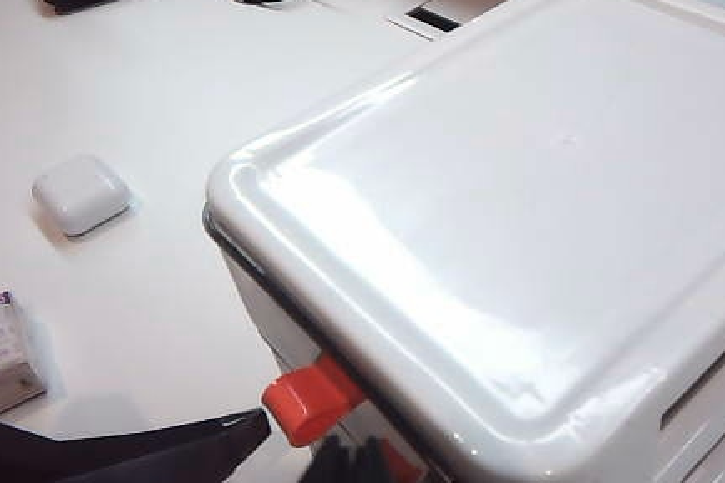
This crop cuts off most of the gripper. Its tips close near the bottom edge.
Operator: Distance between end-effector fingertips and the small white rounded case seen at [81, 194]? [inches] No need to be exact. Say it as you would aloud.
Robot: Fifteen inches
